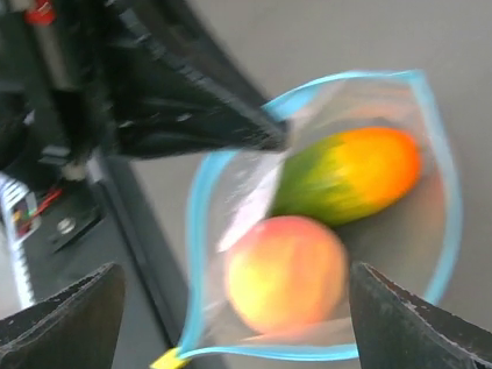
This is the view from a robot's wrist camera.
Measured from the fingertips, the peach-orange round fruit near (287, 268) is 124 millimeters away.
